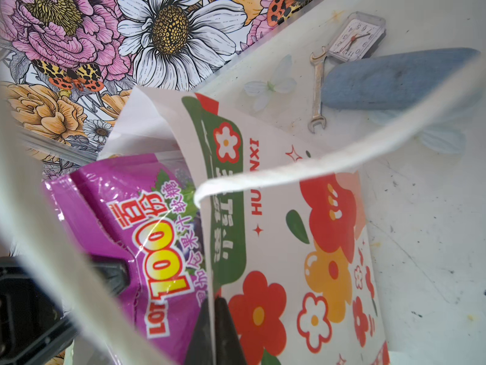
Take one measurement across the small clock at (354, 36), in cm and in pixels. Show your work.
Actual span ≈ 6.1 cm
Opposite edges: (342, 27), (373, 50)
Span in pixels = √((373 - 342)² + (50 - 27)²) = 39 px
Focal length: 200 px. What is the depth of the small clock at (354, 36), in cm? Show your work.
Distance from the camera = focal length · actual span / span in pixels = 200 · 6.1 / 39 = 31.3 cm
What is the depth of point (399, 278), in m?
0.236
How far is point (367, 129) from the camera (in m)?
0.291
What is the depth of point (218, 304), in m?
0.081
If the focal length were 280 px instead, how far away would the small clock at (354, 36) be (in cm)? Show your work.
Distance from the camera = focal length · actual span / span in pixels = 280 · 6.1 / 39 = 43.8 cm
